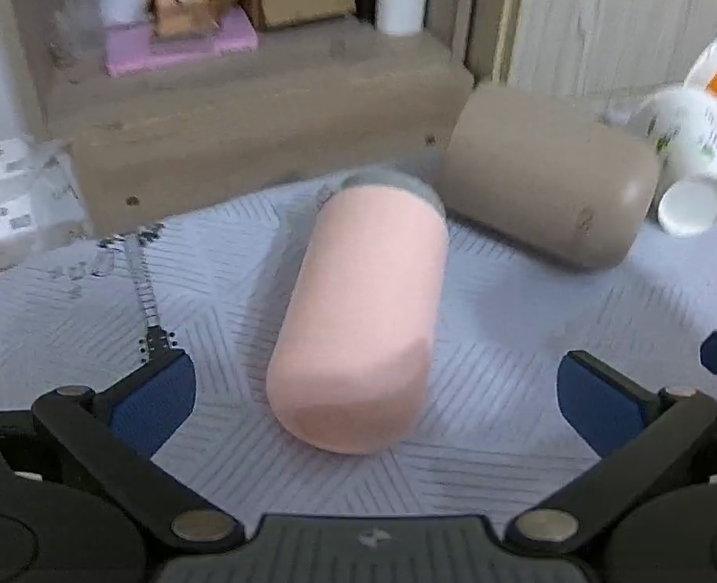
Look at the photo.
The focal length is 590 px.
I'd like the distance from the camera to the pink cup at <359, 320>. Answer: Somewhere near 0.213m.
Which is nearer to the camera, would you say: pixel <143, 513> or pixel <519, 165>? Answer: Pixel <143, 513> is in front.
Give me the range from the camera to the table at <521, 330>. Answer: It's 0.281m away.
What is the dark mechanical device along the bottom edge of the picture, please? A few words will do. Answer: A robot gripper
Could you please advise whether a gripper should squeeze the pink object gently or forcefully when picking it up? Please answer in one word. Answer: Gently
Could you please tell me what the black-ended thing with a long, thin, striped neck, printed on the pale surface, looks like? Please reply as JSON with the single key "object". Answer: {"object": "guitar neck"}
